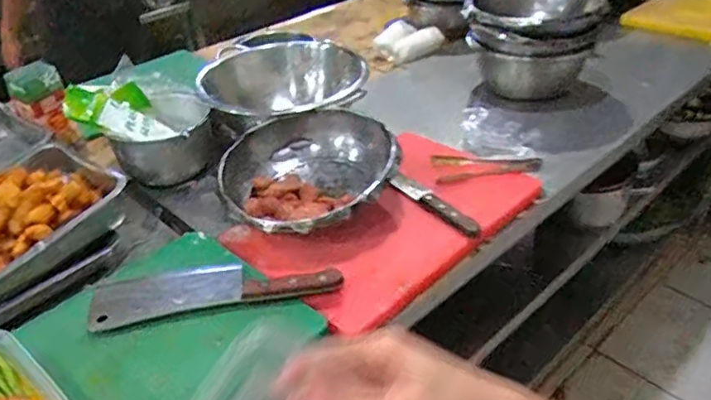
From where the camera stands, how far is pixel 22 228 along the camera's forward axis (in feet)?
2.596

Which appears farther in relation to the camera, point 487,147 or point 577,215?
point 577,215

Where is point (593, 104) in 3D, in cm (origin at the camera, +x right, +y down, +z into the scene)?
(55.6, -22.2, 133.1)

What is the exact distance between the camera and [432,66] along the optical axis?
144.6cm

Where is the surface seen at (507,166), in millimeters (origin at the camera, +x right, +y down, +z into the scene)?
(268, -58, 1005)

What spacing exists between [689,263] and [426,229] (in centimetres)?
173.9

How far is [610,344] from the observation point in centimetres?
187.4

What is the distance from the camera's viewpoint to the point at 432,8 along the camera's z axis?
1.608m

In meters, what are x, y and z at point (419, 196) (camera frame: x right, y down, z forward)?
(0.104, -0.005, 0.930)

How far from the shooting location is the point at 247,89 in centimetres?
115.0

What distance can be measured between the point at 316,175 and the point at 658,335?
1.479m

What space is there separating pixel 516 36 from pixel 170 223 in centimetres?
76.9

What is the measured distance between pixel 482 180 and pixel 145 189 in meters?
0.609

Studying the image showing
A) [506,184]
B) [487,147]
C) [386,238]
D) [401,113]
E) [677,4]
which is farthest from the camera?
[677,4]

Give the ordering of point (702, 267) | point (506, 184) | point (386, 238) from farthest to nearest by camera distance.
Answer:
1. point (702, 267)
2. point (506, 184)
3. point (386, 238)

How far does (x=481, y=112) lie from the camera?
3.709 feet

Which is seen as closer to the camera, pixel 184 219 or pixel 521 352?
pixel 184 219

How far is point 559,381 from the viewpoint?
1.732 meters

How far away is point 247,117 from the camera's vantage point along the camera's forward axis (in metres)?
1.040

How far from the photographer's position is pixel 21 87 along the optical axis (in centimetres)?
103.1

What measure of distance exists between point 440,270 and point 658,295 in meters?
1.553

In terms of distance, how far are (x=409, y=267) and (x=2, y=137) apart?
881mm

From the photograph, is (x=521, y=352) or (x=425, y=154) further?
(x=521, y=352)
